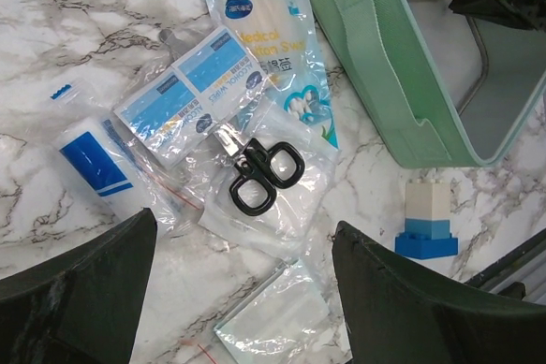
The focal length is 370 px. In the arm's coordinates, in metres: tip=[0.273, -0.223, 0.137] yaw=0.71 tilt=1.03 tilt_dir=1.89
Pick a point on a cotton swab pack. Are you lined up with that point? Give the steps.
Cotton swab pack: at (265, 38)
Where the gripper would land if lowered straight down: (164, 218)
Gap right in the image ≈ 0.081 m
Gap up in the image ≈ 0.135 m
Image right, in the arm's axes = (cos(yaw), sin(yaw)) = (cos(0.71), sin(0.71)) = (0.758, 0.652)
Image up, in the arm's axes = (-sin(yaw), cos(yaw)) = (-0.652, 0.758)
Move = gap right × image right + gap up × image up = 0.081 × (0.758, 0.652) + 0.135 × (-0.652, 0.758) = (-0.027, 0.155) m
Target = tip + move = (0.273, -0.223) + (-0.027, 0.155) = (0.246, -0.068) m
Distance to move = √((-0.027)² + 0.155²) = 0.157 m
Lined up (within 0.02 m)? 0.157 ≥ 0.02, so no
